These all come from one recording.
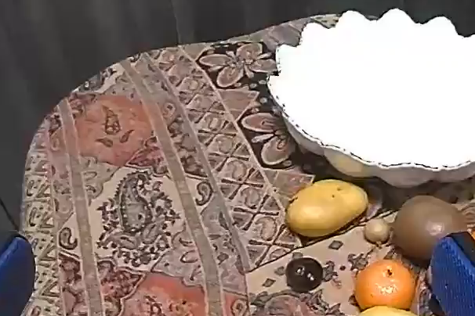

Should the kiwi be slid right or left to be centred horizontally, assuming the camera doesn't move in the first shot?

left

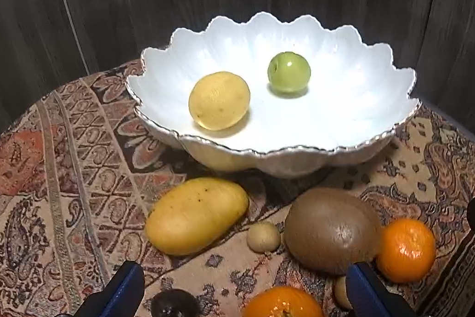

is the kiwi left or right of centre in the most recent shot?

right

